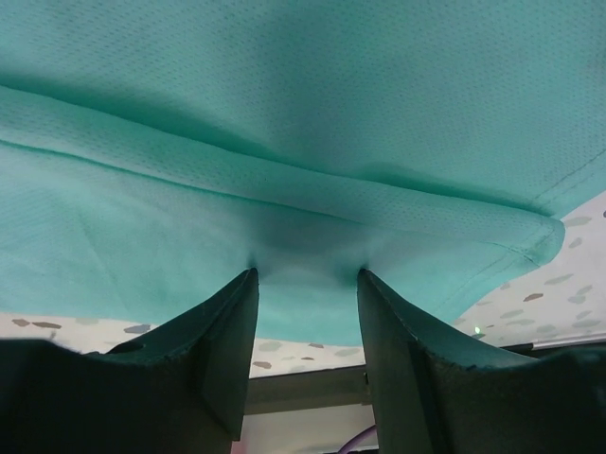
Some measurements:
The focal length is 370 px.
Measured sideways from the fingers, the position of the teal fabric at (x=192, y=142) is 3.2 cm to the left.
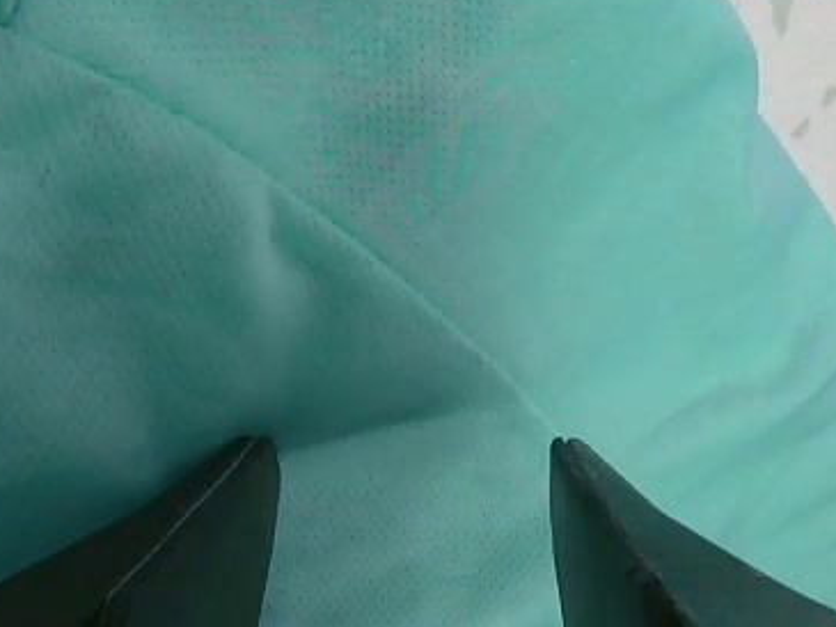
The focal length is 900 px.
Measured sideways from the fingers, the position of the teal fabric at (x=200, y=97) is 2.9 cm to the left.
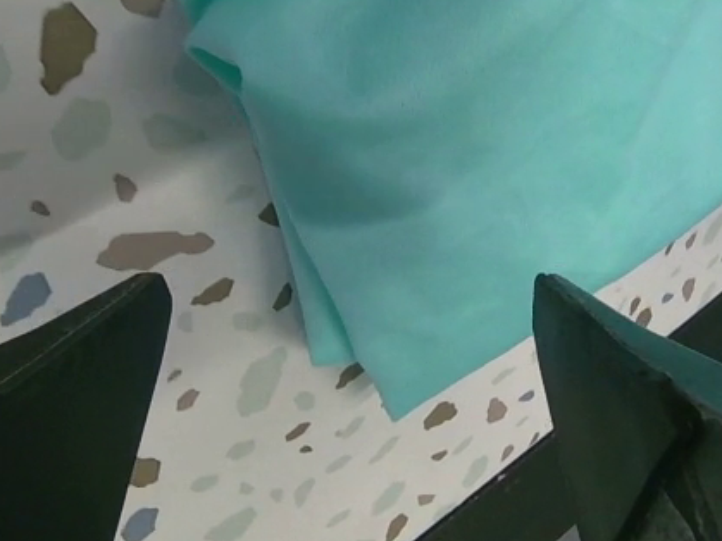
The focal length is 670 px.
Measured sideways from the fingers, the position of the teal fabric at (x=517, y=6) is 4.0 cm to the right.
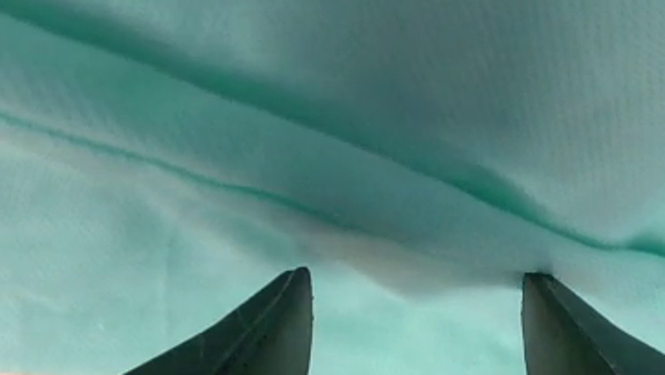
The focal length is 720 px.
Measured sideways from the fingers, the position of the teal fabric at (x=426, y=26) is 0.2 cm to the right.
